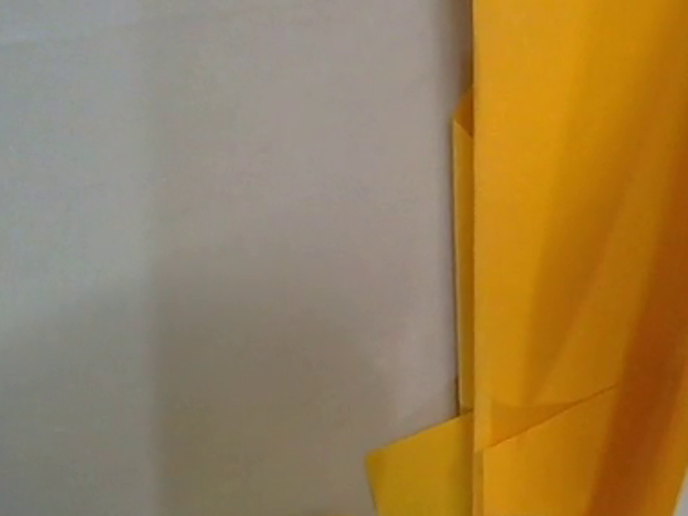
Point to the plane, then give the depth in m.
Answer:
(619, 216), 0.102 m

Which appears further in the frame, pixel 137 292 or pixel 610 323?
pixel 610 323

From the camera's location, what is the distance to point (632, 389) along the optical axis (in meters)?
0.110

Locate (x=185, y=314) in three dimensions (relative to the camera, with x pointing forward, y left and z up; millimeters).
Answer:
(79, 17, -6)

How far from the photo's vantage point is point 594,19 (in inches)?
3.69

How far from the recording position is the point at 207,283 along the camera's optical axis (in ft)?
0.261

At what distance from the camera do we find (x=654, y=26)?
98mm

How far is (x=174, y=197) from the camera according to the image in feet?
0.252

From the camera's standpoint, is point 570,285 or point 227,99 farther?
point 570,285

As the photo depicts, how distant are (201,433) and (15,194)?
0.032 m

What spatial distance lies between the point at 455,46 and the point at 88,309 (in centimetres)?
5.1

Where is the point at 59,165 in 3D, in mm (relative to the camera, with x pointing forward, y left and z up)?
(72, 27, 9)

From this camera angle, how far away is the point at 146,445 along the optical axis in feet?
0.263

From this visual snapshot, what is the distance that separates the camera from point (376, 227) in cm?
8.7

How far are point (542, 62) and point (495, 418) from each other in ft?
0.160

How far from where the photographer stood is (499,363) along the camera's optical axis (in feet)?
0.320

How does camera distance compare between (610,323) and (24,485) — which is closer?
(24,485)
